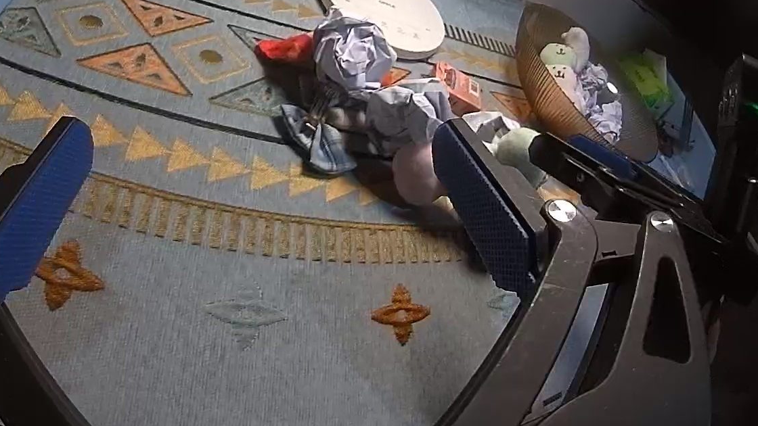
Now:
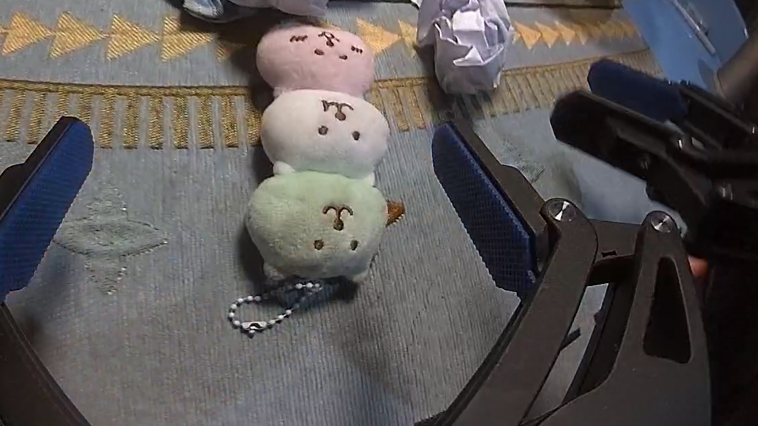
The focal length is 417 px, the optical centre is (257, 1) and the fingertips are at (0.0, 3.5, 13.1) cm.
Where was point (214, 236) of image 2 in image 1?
[316, 317]
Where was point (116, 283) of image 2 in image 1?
[251, 343]
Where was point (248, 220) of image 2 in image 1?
[338, 308]
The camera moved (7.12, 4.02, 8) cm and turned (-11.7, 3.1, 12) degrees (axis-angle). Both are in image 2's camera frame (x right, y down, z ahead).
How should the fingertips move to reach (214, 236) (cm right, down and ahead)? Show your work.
Match in image 1: (316, 317)
Lens distortion: too large to triangulate
Depth: about 13.9 cm
Right of the camera: about -1.6 cm
Down from the camera: about 8.9 cm
Offset = (right, down, depth) - fingertips = (-1.6, 8.9, 13.9) - (0.0, 3.5, 13.1) = (-1.6, 5.4, 0.8) cm
Between the fingers? no
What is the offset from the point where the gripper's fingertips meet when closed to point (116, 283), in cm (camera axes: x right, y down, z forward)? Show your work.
Match in image 1: (251, 343)
Lens distortion: too large to triangulate
Depth: about 11.8 cm
Right of the camera: about -5.1 cm
Down from the camera: about 10.1 cm
Offset = (right, down, depth) - fingertips = (-5.1, 10.1, 11.8) - (0.0, 3.5, 13.1) = (-5.1, 6.6, -1.3) cm
Between the fingers? no
